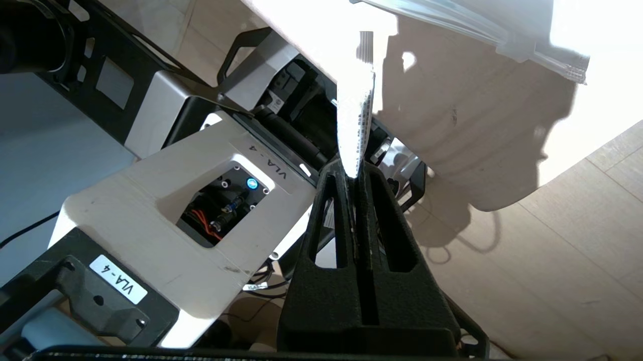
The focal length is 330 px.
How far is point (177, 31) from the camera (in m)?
1.11
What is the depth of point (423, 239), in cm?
112.5
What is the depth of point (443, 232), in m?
1.09
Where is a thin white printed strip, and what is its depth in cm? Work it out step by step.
Position in the image: (101, 266)
Opposite edges: (94, 259), (141, 298)
Size in the image = √((141 − 94)² + (298 − 259)²) = 61 px
Physical size ≈ 4.1 cm
Distance from the camera = focal length × physical size / size in the image = 330 × 4.1 / 61 = 22.2 cm
